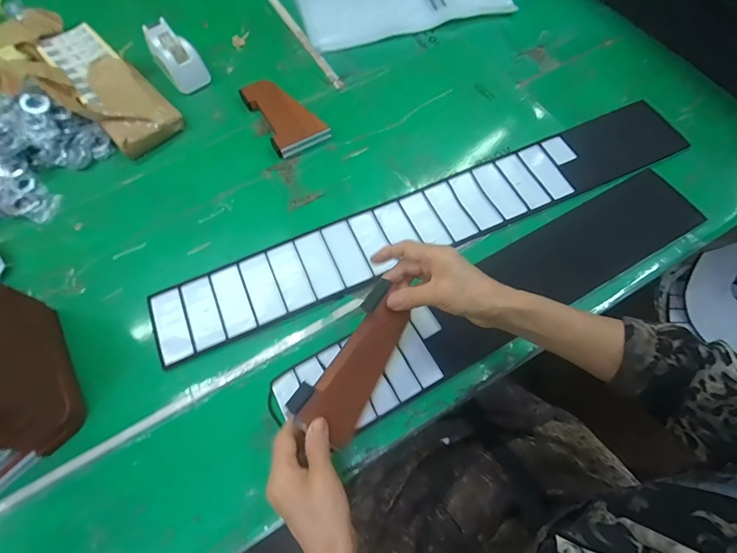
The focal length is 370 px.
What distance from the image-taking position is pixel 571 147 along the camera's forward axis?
527mm

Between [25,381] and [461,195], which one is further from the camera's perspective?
[461,195]

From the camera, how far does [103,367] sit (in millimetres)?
420

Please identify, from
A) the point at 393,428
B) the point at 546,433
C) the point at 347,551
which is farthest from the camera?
the point at 546,433

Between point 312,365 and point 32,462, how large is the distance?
29.7 cm

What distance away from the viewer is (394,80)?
1.950 feet

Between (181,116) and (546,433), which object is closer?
(546,433)

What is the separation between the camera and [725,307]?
764mm

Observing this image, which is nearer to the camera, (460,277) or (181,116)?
(460,277)

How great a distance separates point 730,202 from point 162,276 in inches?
28.89

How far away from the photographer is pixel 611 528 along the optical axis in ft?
0.664

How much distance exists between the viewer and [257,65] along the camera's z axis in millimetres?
623

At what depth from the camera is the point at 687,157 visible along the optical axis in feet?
1.649

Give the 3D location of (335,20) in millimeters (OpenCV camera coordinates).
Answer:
(-59, -459, 661)

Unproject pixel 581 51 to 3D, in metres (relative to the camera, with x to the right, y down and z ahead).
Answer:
(0.334, -0.353, 0.580)

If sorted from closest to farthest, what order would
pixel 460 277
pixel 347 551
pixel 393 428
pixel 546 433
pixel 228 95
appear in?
1. pixel 347 551
2. pixel 460 277
3. pixel 393 428
4. pixel 546 433
5. pixel 228 95

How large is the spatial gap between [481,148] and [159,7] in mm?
685

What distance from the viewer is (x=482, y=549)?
0.380 meters

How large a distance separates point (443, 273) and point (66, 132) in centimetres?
60.1

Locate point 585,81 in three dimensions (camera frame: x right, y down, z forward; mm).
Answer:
(332, -298, 564)

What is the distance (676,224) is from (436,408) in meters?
0.396

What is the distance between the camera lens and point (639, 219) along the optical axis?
19.22 inches

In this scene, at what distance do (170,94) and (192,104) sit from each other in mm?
49
